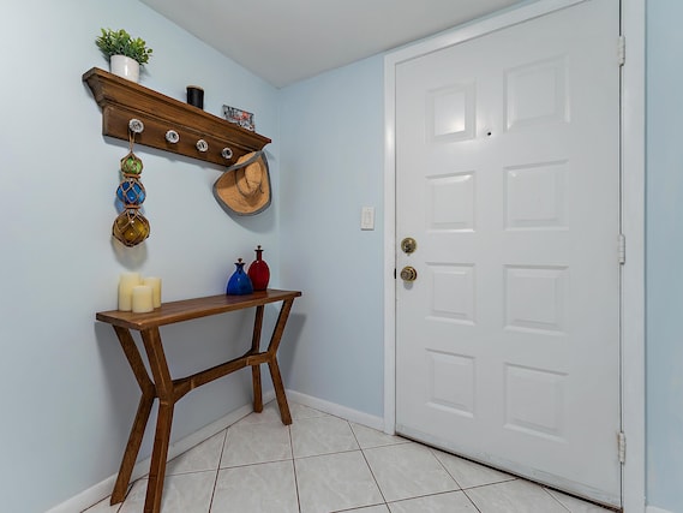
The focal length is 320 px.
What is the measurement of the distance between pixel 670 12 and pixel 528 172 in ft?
2.17

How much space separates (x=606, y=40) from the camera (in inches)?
49.7

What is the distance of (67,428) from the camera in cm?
121

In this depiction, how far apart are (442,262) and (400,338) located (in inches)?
18.6

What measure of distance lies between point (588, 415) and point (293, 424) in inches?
56.0

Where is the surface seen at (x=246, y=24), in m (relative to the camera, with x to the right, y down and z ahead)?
(-0.46, -1.13, 1.58)

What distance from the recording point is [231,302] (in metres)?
1.51

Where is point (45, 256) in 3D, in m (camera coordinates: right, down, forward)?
(-1.06, 0.00, 1.15)

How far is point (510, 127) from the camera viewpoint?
4.74 ft

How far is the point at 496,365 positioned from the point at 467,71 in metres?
1.38

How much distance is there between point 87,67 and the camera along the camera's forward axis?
1.24m

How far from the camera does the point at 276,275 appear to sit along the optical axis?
2.22 m

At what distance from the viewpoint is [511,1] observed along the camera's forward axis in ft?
4.64

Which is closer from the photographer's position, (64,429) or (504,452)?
(64,429)

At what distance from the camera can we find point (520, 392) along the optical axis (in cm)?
145

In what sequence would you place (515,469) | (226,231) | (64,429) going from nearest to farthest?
(64,429) → (515,469) → (226,231)

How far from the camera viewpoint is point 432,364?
5.49 ft

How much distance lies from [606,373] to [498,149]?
1011mm

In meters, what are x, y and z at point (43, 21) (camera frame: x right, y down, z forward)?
(-1.05, -0.83, 1.13)

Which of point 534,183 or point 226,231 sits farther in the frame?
point 226,231

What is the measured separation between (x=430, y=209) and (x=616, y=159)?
73 centimetres

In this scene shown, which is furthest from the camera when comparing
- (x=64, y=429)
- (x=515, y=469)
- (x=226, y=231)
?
(x=226, y=231)

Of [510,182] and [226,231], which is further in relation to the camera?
[226,231]
